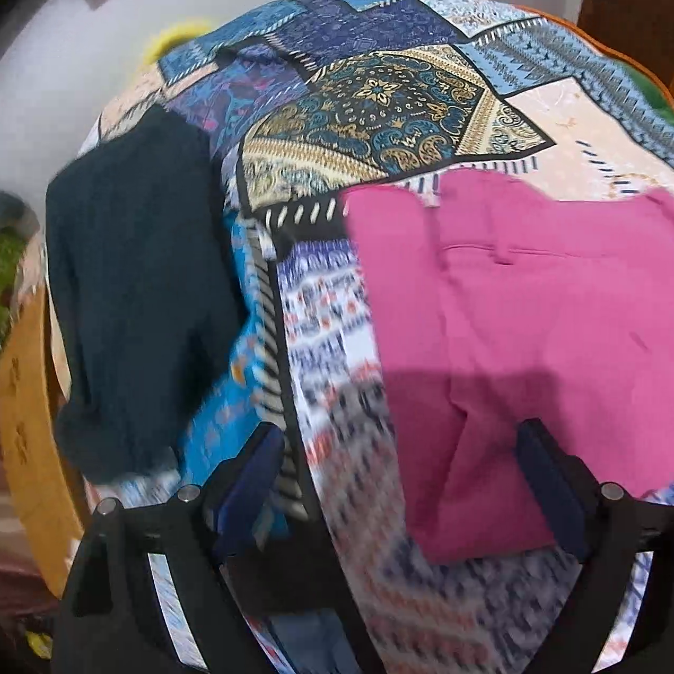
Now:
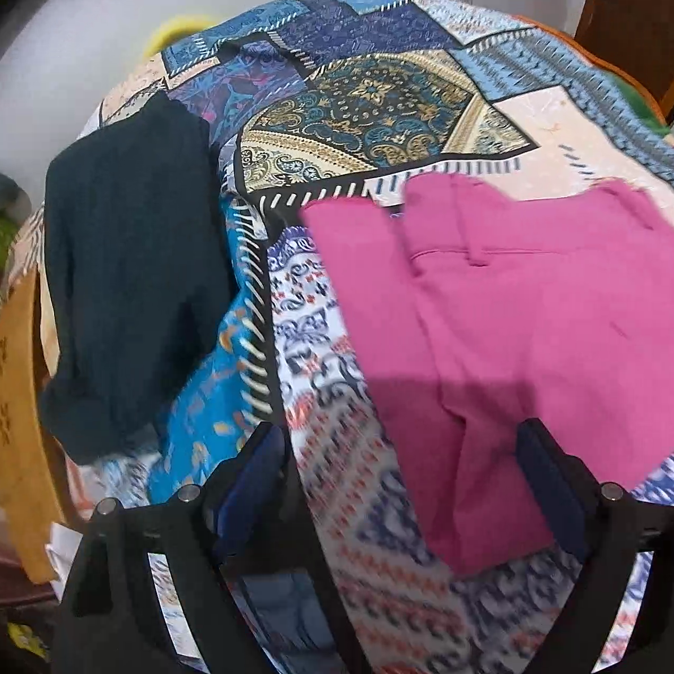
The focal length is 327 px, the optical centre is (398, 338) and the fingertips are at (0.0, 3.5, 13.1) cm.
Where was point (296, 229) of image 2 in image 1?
[306, 245]
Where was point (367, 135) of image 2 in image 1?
[375, 139]
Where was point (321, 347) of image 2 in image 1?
[338, 377]
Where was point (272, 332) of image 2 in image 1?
[286, 358]
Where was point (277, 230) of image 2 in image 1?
[286, 248]
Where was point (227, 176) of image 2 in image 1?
[230, 191]
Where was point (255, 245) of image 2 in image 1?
[264, 265]
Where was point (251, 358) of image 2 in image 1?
[265, 388]
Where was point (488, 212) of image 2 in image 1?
[523, 210]
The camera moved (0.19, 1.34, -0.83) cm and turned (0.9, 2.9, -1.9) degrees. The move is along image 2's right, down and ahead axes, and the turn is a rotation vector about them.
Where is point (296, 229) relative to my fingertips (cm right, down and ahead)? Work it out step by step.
Same point in image 1: (306, 245)
Lens distortion: too large to triangulate
Depth ≈ 17.4 cm
Right of the camera ≈ -5.9 cm
Down from the camera ≈ -6.3 cm
From the fingertips = (right, down, depth) - fingertips = (-5.9, -6.3, 17.4) - (0.0, 3.5, 13.1) = (-5.9, -9.8, 4.3) cm
Between the fingers? no
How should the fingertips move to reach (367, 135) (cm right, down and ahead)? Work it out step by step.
Same point in image 1: (375, 139)
Lens distortion: too large to triangulate
Depth ≈ 21.0 cm
Right of the camera ≈ -2.4 cm
Down from the camera ≈ -15.2 cm
From the fingertips = (right, down, depth) - fingertips = (-2.4, -15.2, 21.0) - (0.0, 3.5, 13.1) = (-2.4, -18.7, 7.9) cm
Between the fingers? no
